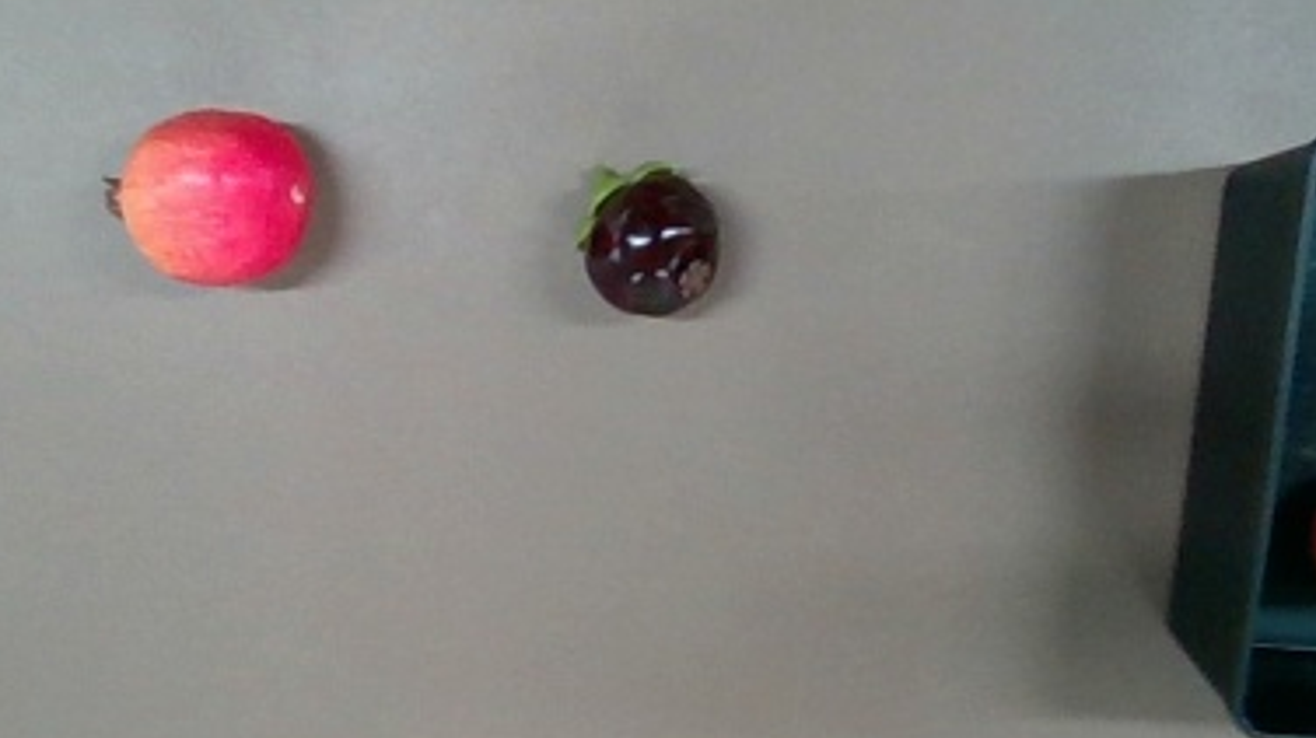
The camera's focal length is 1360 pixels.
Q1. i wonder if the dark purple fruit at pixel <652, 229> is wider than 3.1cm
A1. yep

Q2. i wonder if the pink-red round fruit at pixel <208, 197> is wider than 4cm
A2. yep

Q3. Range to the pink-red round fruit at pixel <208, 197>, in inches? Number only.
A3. 21.9

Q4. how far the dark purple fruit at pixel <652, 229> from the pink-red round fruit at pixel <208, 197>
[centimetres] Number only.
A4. 18.4

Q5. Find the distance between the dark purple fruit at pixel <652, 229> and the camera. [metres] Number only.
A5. 0.566

